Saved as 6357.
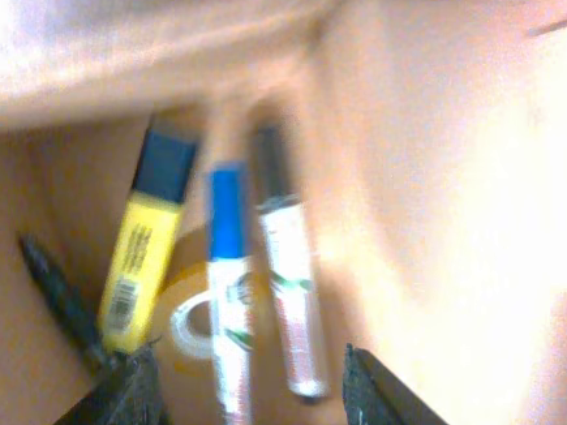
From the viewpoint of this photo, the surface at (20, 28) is 7.5 in away.
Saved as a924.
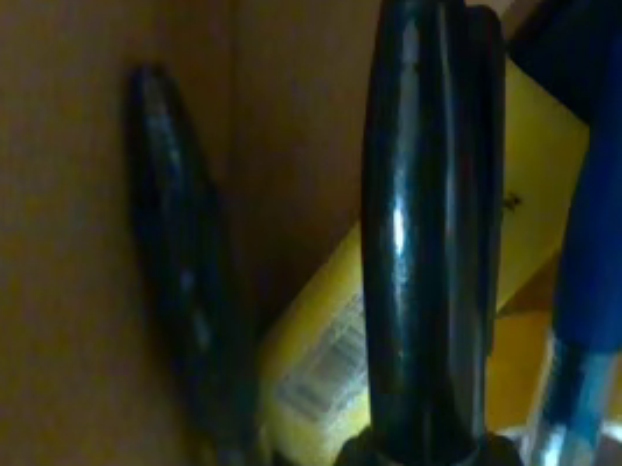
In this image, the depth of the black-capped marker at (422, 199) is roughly 2.8 in.
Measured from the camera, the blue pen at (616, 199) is 3.8 in away.
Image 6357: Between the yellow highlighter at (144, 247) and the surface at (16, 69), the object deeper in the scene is the yellow highlighter at (144, 247).
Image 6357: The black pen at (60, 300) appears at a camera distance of 7.3 in.
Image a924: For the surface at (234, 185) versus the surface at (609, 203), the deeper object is the surface at (234, 185).
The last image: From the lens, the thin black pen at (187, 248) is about 4.3 in away.
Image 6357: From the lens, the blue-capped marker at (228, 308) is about 7.5 in away.
